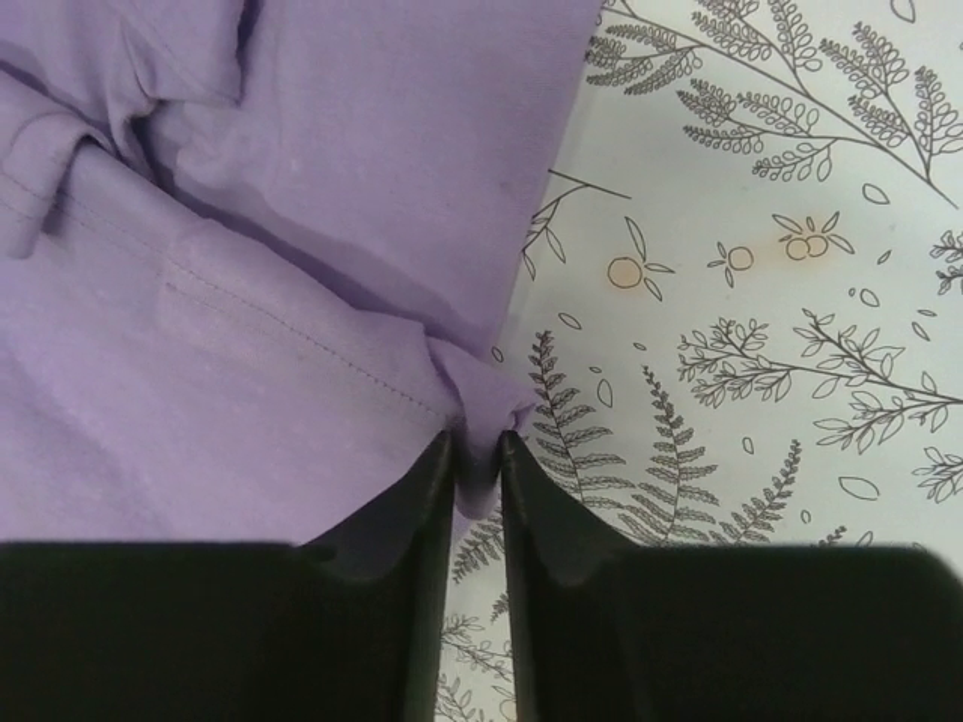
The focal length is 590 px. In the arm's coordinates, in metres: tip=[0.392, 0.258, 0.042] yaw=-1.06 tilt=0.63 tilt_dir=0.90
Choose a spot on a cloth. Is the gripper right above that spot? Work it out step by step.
Cloth: pixel (238, 346)
Going straight down, the gripper lands at: (476, 443)
Offset right in the image ≈ -0.069 m
Offset up in the image ≈ 0.019 m
Image right, in the arm's axes = (cos(yaw), sin(yaw)) = (cos(-1.06), sin(-1.06)) = (0.489, -0.872)
Image up, in the arm's axes = (-sin(yaw), cos(yaw)) = (0.872, 0.489)
Move = offset right × image right + offset up × image up = -0.069 × (0.489, -0.872) + 0.019 × (0.872, 0.489) = (-0.017, 0.069) m
Target = tip + move = (0.392, 0.258) + (-0.017, 0.069) = (0.375, 0.327) m
Length of the move = √((-0.017)² + 0.069²) = 0.071 m
Lined up (within 0.02 m)? 0.071 ≥ 0.02, so no
